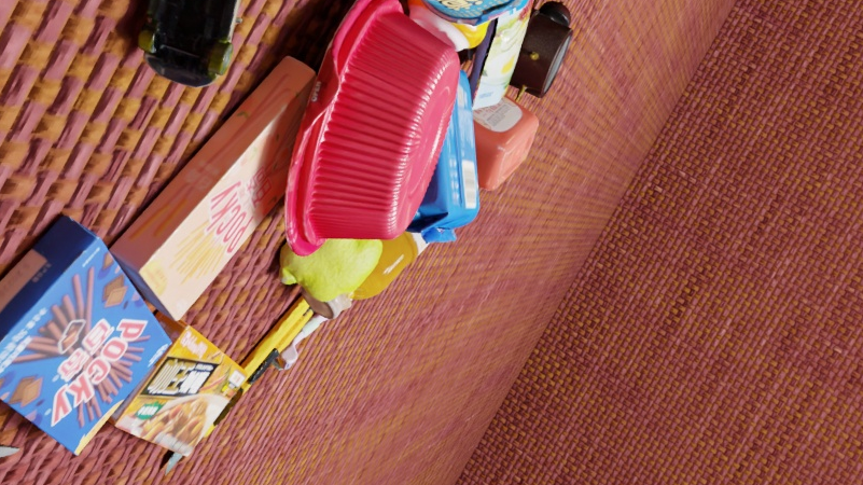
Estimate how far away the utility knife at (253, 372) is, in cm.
81.1
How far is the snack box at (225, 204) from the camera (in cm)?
60.0
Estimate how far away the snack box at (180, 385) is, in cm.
68.2
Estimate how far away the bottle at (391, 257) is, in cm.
84.5
